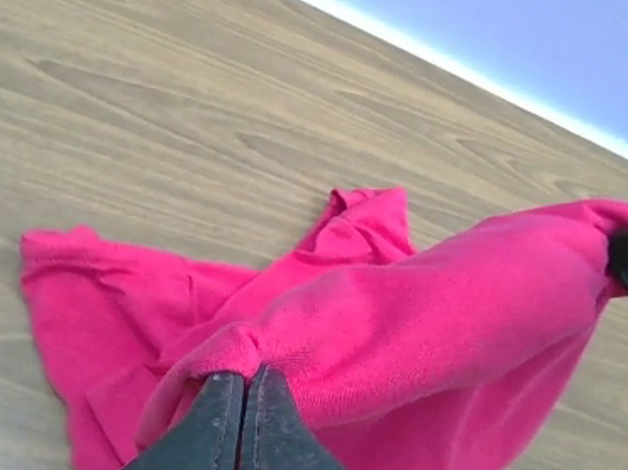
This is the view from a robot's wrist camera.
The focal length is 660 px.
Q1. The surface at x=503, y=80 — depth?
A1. 54.8 centimetres

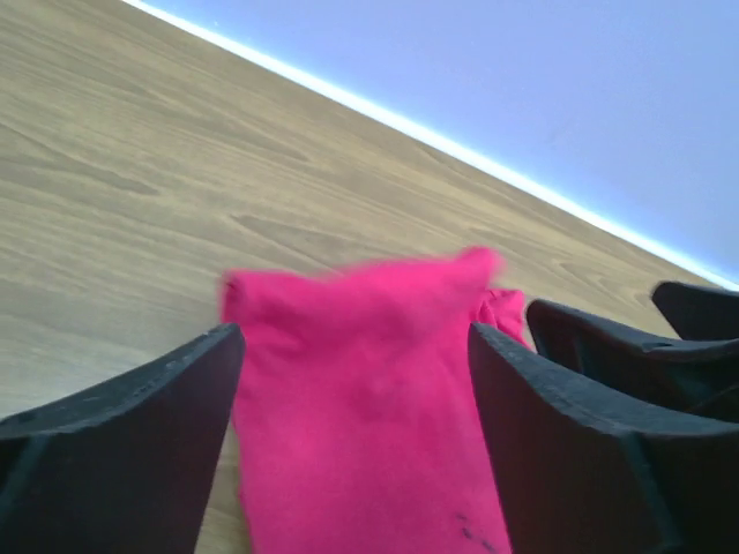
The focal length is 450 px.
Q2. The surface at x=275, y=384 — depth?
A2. 27.6 centimetres

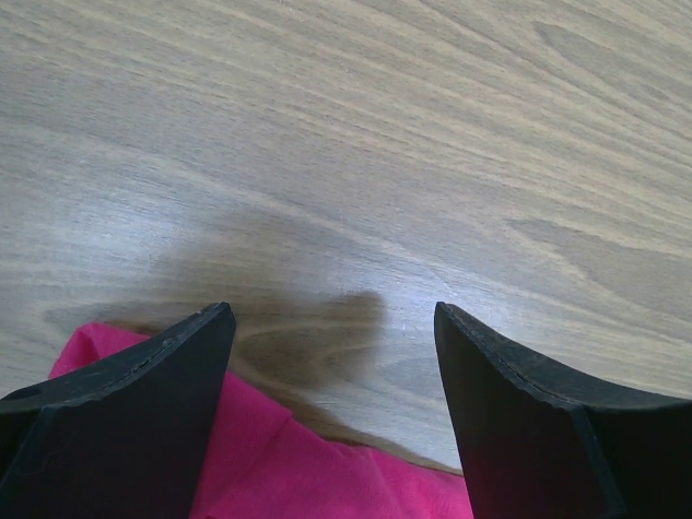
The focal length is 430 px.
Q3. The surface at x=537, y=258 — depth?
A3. 19.6 centimetres

